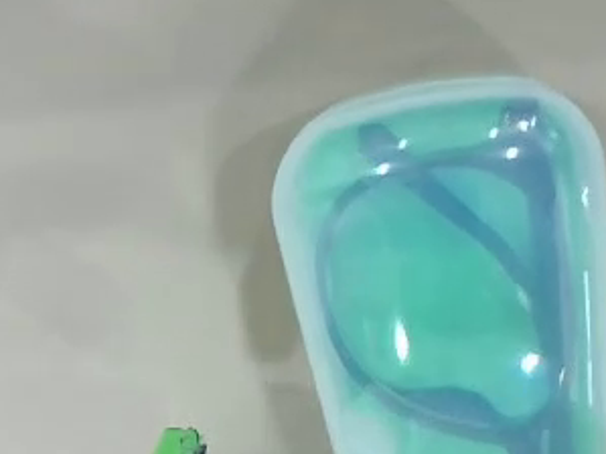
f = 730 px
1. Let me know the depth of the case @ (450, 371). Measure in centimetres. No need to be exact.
15 cm
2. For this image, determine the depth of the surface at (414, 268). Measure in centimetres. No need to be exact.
15 cm
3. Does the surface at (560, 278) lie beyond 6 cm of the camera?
yes
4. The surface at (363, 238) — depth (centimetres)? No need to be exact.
14 cm
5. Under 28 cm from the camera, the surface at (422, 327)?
yes
